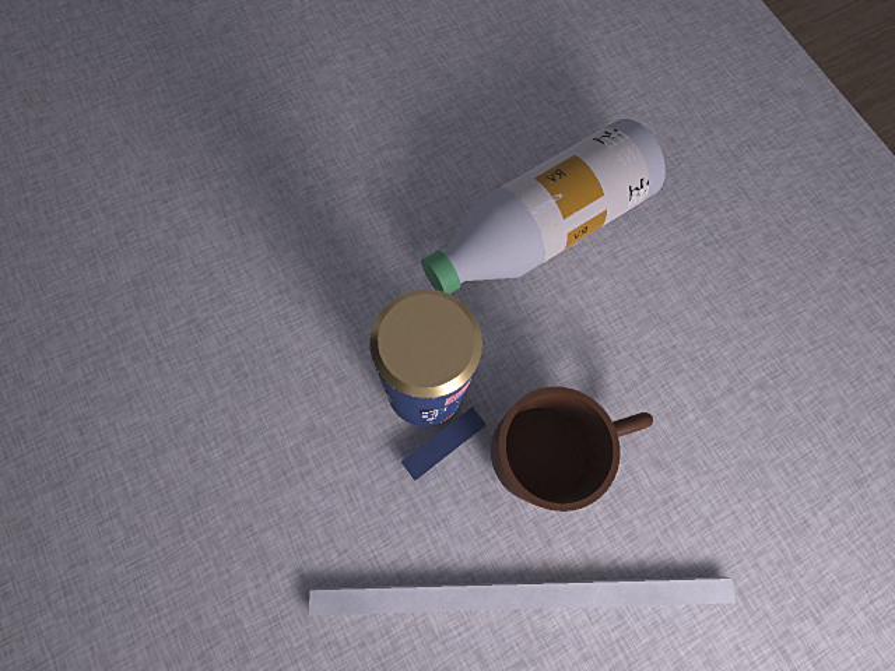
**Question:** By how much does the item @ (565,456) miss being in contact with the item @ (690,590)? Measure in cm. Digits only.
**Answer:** 4.8

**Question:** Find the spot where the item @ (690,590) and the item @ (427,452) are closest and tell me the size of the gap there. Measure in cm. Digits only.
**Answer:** 6.4

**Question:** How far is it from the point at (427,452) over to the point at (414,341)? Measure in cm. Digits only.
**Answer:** 13.1

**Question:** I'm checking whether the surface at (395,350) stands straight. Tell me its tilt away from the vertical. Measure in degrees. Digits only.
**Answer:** 90

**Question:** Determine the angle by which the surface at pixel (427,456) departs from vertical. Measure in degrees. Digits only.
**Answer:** 90

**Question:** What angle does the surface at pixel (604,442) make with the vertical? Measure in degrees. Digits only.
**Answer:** 2

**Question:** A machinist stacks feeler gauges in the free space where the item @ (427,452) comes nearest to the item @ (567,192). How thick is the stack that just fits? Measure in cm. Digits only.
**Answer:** 7.7

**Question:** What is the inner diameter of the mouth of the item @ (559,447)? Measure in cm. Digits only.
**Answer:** 6.4

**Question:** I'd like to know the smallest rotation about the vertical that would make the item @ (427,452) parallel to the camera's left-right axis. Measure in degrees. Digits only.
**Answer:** 38

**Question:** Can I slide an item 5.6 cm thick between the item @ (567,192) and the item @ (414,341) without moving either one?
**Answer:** no

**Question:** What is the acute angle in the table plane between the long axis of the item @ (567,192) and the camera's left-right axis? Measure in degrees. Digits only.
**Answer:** 33

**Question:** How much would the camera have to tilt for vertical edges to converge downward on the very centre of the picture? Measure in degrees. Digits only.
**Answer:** 16

